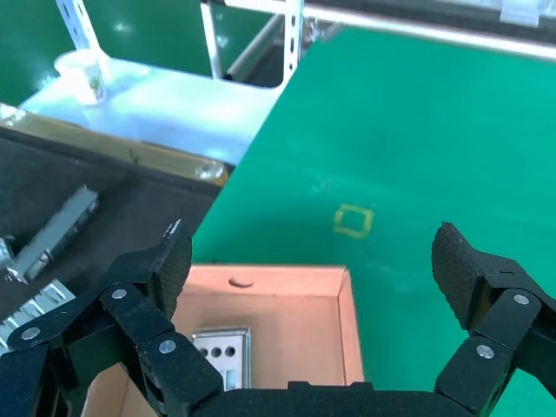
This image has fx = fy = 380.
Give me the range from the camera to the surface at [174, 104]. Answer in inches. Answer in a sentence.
In camera coordinates, the surface at [174, 104] has a depth of 29.5 inches.

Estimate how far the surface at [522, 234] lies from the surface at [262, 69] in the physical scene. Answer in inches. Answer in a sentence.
From the surface at [262, 69] to the surface at [522, 234] it is 38.5 inches.

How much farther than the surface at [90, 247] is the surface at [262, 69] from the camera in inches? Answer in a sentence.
The difference in camera distance, the surface at [262, 69] minus the surface at [90, 247], is 28.1 inches.

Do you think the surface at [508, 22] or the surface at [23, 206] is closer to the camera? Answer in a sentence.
In this photo, of the surface at [508, 22] and the surface at [23, 206], the one closer to the camera is the surface at [23, 206].

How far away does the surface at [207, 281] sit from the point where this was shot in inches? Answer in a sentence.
Looking through the camera, the surface at [207, 281] is about 13.5 inches away.

